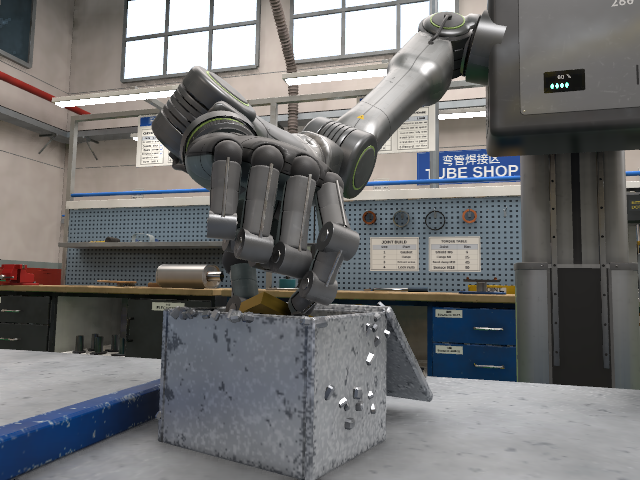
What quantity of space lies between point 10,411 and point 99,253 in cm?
362.0

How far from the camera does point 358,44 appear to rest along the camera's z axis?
6.714 metres

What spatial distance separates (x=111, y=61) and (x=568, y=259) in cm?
819.9

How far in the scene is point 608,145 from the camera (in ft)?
3.255

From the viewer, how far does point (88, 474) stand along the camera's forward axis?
27.0 centimetres

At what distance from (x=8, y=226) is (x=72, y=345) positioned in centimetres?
474.4

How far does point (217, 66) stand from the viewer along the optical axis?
7.271 meters

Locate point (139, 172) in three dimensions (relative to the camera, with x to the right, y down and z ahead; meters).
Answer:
(-2.665, -0.997, 7.496)

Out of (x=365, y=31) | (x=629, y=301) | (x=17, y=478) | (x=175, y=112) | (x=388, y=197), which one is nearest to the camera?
(x=17, y=478)

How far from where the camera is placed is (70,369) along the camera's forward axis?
58.8 cm

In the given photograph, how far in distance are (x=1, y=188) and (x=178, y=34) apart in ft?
10.736

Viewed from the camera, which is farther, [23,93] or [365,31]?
[23,93]

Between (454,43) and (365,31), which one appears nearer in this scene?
(454,43)

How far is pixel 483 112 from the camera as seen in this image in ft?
11.373

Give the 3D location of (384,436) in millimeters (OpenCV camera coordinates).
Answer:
(43, 130, 335)

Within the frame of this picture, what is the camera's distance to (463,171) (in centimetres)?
620.9

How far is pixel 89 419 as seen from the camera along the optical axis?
31.2 cm

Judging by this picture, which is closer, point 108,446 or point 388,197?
point 108,446

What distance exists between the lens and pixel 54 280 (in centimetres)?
382.0

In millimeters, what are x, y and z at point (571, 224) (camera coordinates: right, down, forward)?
(532, -33, 1074)

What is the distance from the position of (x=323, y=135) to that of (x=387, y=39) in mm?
6425

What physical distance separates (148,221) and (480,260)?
229.1 cm

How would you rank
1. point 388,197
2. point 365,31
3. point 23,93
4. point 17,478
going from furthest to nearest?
1. point 23,93
2. point 365,31
3. point 388,197
4. point 17,478
